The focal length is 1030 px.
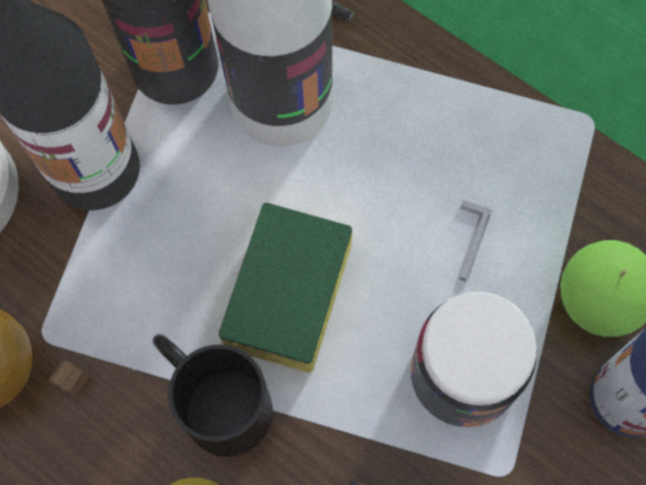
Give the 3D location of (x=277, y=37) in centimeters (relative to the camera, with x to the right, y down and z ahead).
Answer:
(-3.1, -14.0, 70.9)

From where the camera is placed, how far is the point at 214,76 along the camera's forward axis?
0.895 m

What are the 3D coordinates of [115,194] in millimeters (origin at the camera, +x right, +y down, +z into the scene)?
(-169, -39, 849)

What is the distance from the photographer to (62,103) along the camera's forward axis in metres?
0.691

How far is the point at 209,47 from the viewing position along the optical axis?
0.854 metres

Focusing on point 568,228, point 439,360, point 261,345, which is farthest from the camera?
point 568,228

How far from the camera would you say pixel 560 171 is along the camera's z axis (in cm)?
86.8

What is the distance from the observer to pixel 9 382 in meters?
0.764

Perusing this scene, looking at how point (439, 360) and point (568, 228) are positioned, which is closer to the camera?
point (439, 360)

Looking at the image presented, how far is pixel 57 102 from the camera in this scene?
687 millimetres

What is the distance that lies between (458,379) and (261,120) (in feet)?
0.883

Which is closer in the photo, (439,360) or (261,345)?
(439,360)

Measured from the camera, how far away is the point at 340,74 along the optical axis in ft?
2.953

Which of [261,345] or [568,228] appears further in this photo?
[568,228]

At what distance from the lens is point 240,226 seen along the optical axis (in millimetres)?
856

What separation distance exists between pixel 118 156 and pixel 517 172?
12.91 inches

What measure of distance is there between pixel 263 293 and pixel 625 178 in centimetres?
32.2

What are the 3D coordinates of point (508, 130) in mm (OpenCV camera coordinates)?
(158, -95, 881)

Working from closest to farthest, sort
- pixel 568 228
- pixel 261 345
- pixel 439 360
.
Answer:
pixel 439 360 < pixel 261 345 < pixel 568 228

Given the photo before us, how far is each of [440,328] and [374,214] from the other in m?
0.161

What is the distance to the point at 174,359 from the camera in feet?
2.449

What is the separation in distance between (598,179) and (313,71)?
0.873 ft

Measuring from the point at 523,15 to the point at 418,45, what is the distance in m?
0.582
